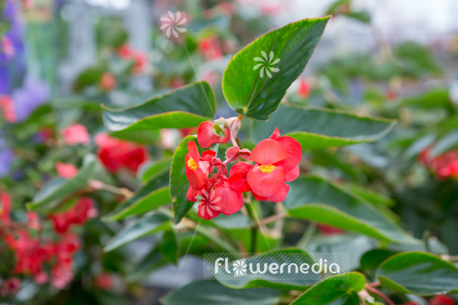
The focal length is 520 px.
**Question:** Work out how much farther pixel (174, 117) lies from the camera than the red flower located at (269, 168) does.
(a) 4.5 inches
(b) 9.6 inches
(c) 2.1 inches
**Answer:** c

**Question:** For this image, determine the depth of the red begonia flower located at (195, 167).
(a) 26.6 inches
(b) 12.1 inches
**Answer:** b

**Question:** i need the depth for the flower cluster located at (241, 174)
(a) 12.5 inches
(b) 4.3 inches
(c) 7.3 inches
**Answer:** a

**Question:** How far back from the lens is pixel (182, 184)?
(a) 13.2 inches
(b) 6.4 inches
**Answer:** a

**Question:** What is the direct line distance between the flower cluster located at (241, 174) and the red begonia flower located at (195, 167)?
**Answer:** 1.2 inches

**Question:** So is pixel (278, 170) further from the camera than 23 inches, would you say?
(a) Yes
(b) No
**Answer:** b

